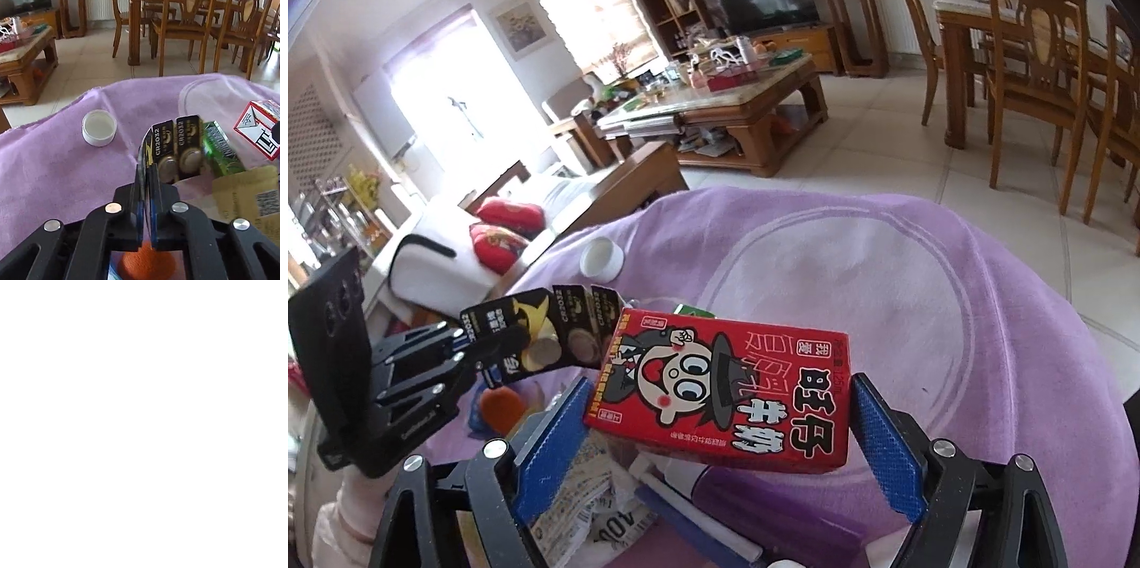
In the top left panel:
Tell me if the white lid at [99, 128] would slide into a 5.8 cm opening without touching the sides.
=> Yes
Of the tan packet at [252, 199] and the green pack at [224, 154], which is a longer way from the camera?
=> The green pack
